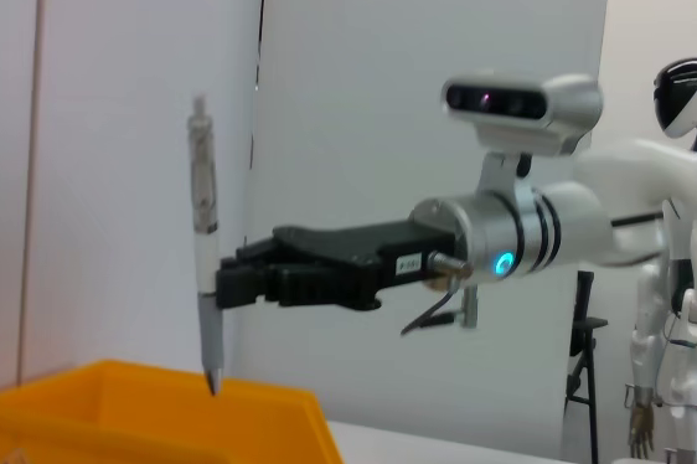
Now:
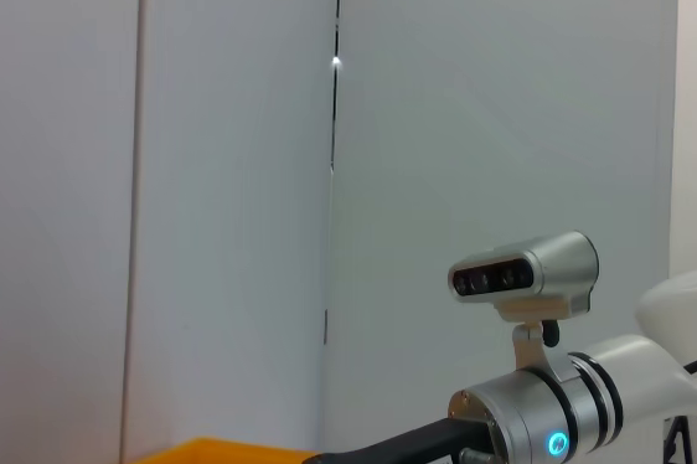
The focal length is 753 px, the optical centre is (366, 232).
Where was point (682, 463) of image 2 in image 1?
[586, 397]
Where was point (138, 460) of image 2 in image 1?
[37, 380]
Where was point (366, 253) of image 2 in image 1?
[289, 180]
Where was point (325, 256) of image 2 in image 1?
[247, 181]
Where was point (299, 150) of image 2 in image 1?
[222, 68]
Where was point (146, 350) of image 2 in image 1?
[48, 267]
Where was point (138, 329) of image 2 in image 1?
[38, 245]
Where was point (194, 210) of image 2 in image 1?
[103, 122]
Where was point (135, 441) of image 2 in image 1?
[35, 360]
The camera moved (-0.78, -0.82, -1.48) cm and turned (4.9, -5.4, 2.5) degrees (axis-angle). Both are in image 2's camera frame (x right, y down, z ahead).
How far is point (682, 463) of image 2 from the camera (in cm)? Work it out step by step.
Match in image 1: (586, 397)
Lens distortion: small
Corrected for the turn = (586, 397) rotated by (-4.9, 5.4, -2.5) degrees = (681, 461)
Parallax in y = 461 - 463 = -2 px, too small to triangulate
Depth by eye ~ 254.2 cm
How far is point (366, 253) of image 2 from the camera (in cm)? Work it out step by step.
Match in image 1: (289, 180)
Lens distortion: small
Corrected for the turn = (289, 180) rotated by (-4.9, 5.4, -2.5) degrees = (360, 246)
Parallax in y = 246 - 253 = -7 px, too small to triangulate
Depth by eye ~ 96.1 cm
